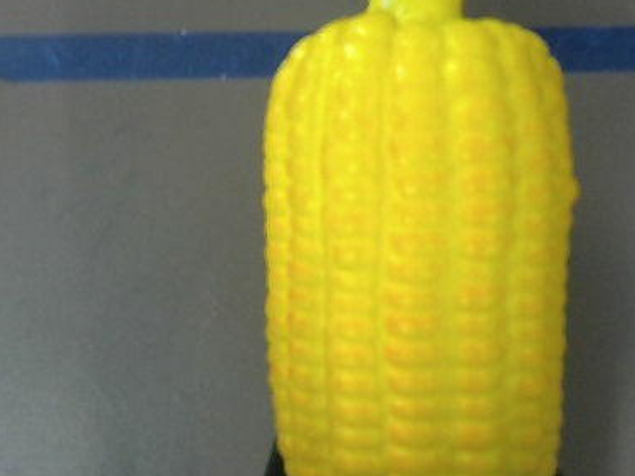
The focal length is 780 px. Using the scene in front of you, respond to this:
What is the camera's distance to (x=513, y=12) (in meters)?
0.167

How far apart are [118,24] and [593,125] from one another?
0.106 meters

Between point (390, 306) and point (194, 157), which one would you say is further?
point (194, 157)

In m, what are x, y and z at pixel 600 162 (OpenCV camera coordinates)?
(0.063, -0.017, 0.171)

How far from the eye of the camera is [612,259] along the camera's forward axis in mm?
174

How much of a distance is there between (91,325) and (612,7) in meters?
0.134

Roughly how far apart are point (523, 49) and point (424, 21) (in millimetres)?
15

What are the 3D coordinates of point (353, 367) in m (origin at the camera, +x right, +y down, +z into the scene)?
(0.005, 0.019, 0.113)

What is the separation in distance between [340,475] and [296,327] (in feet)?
0.075

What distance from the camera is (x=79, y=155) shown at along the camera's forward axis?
0.171 metres

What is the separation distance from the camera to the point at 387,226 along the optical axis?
0.109 metres

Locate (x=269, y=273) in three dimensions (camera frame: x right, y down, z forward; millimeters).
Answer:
(-8, 6, 125)

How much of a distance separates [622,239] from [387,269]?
0.284 feet

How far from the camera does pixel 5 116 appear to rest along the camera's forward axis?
17.0 centimetres

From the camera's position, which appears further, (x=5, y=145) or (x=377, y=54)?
(x=5, y=145)

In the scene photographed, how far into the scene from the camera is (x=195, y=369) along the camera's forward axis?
17.7 centimetres

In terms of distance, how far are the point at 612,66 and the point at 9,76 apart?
13.1 centimetres

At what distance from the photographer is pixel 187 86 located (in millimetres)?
169

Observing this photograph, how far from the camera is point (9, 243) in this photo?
17.3cm

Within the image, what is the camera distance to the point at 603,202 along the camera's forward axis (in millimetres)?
172

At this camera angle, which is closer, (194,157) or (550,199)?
(550,199)
